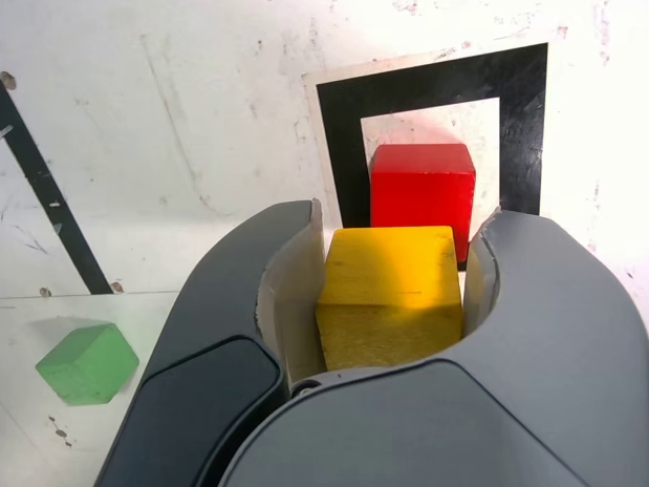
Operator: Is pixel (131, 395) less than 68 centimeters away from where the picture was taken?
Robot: yep
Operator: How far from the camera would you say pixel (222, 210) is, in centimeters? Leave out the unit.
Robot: 23.3
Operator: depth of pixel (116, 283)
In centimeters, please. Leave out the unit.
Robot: 27.8
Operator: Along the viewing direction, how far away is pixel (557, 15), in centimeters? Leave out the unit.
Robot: 15.9
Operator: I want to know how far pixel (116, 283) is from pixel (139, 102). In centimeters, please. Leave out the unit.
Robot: 13.0
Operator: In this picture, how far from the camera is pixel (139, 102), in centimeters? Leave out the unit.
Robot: 21.1
